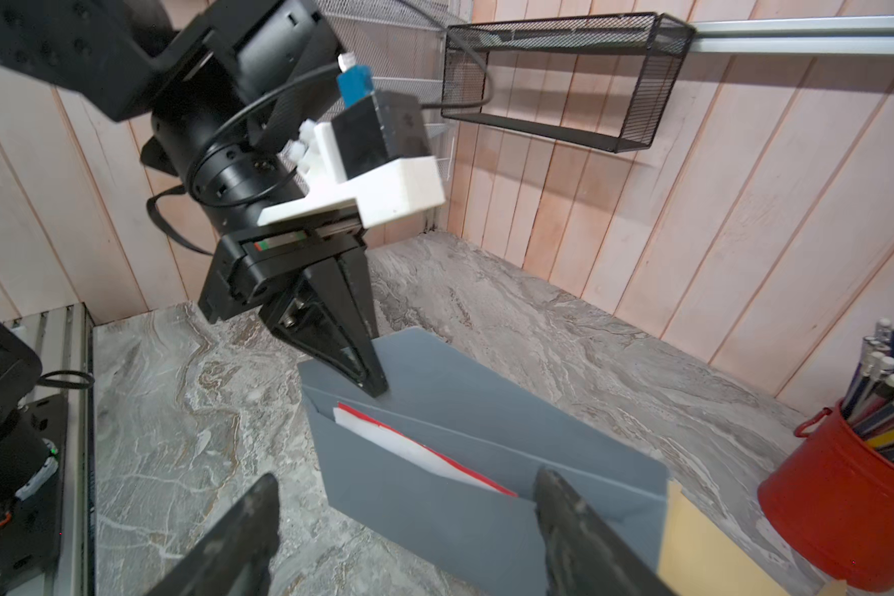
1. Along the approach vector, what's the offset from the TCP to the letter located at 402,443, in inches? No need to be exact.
3 in
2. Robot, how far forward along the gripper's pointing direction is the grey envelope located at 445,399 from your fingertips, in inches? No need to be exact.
3 in
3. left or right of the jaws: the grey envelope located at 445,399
right
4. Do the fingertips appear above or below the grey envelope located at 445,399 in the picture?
below
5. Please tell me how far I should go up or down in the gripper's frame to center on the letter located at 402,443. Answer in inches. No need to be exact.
3 in down
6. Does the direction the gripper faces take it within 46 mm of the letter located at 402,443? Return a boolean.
false
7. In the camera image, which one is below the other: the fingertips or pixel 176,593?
pixel 176,593
